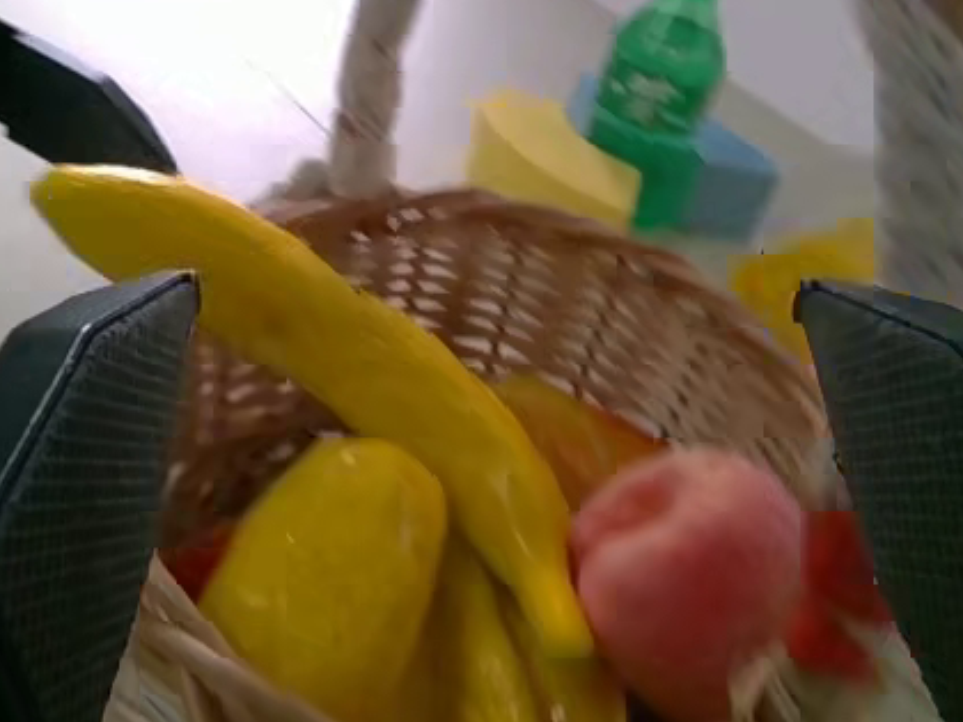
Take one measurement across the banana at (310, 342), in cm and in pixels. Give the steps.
True size ≈ 14.2 cm
Edges: (105, 168), (565, 558)
Size in pixels = sqrt((565 - 105)^2 + (558 - 168)^2) = 603 px
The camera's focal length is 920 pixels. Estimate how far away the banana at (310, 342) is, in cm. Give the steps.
Depth = focal length * true size / size in pixels = 920 * 14.2 / 603 = 21.7 cm
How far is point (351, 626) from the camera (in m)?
0.185
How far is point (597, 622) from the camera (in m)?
0.211
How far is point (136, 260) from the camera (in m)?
0.208
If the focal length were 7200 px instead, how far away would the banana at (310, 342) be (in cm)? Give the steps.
Depth = focal length * true size / size in pixels = 7200 * 14.2 / 603 = 169.6 cm
